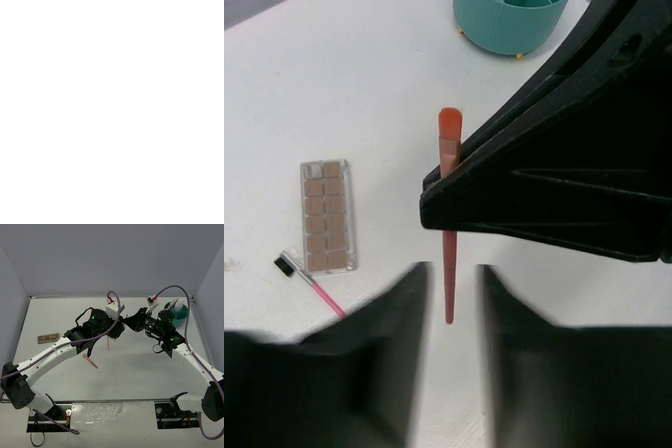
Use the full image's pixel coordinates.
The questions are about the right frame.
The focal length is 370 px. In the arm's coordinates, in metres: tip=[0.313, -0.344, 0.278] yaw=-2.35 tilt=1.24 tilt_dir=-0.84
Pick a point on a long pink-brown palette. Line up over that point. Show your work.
Long pink-brown palette: at (326, 215)
Spot straight below the gripper: (421, 328)
Error right in the picture ≈ -0.110 m
Error up in the picture ≈ 0.116 m
Picture right, in the arm's axes = (cos(yaw), sin(yaw)) = (cos(-2.35), sin(-2.35)) = (-0.703, -0.711)
Picture up, in the arm's axes = (-sin(yaw), cos(yaw)) = (0.711, -0.703)
Move = error right * picture right + error up * picture up = -0.110 * (-0.703, -0.711) + 0.116 * (0.711, -0.703) = (0.160, -0.003) m
New position = tip + move = (0.313, -0.344) + (0.160, -0.003) = (0.473, -0.347) m
Length of the move = sqrt(0.160^2 + (-0.003)^2) = 0.160 m
Already lined up (within 0.02 m)? 0.160 >= 0.02, so no
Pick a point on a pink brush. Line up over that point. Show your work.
Pink brush: at (313, 285)
Spot straight below the gripper: (421, 328)
Error right in the picture ≈ -0.115 m
Error up in the picture ≈ 0.041 m
Picture right, in the arm's axes = (cos(yaw), sin(yaw)) = (cos(-2.35), sin(-2.35)) = (-0.703, -0.711)
Picture up, in the arm's axes = (-sin(yaw), cos(yaw)) = (0.711, -0.703)
Move = error right * picture right + error up * picture up = -0.115 * (-0.703, -0.711) + 0.041 * (0.711, -0.703) = (0.110, 0.053) m
New position = tip + move = (0.313, -0.344) + (0.110, 0.053) = (0.423, -0.291) m
Length of the move = sqrt(0.110^2 + 0.053^2) = 0.122 m
Already lined up (within 0.02 m)? 0.122 >= 0.02, so no
